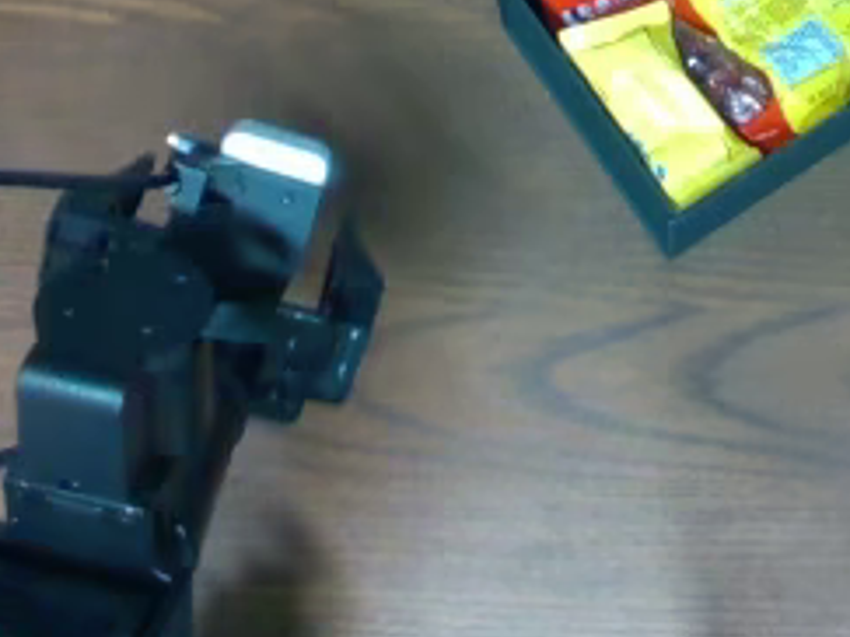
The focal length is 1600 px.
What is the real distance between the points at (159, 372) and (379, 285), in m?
0.161
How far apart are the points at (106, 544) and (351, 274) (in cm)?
16.6
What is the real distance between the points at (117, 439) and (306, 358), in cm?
15.5
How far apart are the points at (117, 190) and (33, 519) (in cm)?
16.1
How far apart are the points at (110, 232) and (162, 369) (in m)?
0.133
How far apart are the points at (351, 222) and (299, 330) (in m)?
0.089
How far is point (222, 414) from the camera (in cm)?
61.1
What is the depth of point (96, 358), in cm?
51.4
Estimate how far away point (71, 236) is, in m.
0.653
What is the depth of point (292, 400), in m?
0.679
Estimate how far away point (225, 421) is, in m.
0.612
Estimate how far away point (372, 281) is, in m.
0.679
